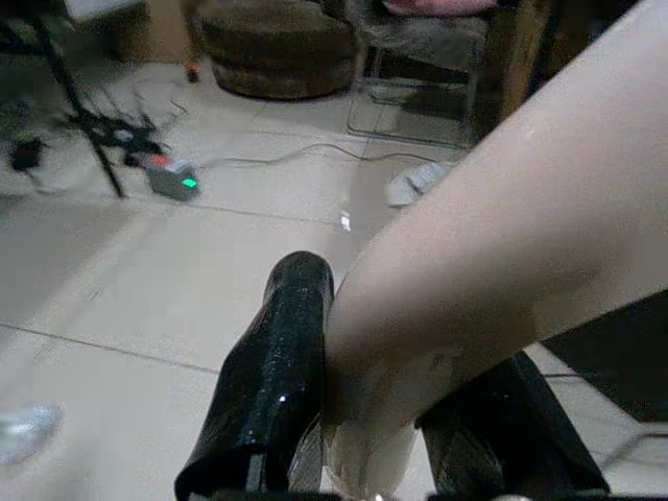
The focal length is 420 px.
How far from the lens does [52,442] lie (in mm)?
749

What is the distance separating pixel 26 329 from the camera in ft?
3.04

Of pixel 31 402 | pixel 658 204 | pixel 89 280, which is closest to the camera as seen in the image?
pixel 658 204

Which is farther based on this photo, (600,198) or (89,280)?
(89,280)

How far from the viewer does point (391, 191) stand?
1.26m

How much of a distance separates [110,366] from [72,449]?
16.0 centimetres

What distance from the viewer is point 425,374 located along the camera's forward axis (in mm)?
61

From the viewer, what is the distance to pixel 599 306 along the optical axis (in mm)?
73

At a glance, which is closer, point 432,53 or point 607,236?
point 607,236

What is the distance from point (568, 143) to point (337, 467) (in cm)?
7.3

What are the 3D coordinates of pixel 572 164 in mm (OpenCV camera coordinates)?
(35, -12, 62)

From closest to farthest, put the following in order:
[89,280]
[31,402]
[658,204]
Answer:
1. [658,204]
2. [31,402]
3. [89,280]

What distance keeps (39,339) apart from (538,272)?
109.1cm

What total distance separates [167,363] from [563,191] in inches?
35.76

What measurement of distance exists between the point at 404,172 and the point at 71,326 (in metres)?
0.97

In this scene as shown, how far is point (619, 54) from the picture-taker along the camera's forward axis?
0.198 ft

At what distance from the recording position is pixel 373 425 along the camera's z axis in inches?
2.77

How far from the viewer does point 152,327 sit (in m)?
0.92

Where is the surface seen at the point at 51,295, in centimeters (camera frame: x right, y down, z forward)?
(-66.6, 11.9, 99.6)

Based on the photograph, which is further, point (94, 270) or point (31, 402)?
point (94, 270)

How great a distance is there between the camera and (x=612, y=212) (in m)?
0.06

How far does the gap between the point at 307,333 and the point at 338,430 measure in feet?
0.08

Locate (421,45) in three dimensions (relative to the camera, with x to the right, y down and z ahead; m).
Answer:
(0.269, -0.615, 1.295)
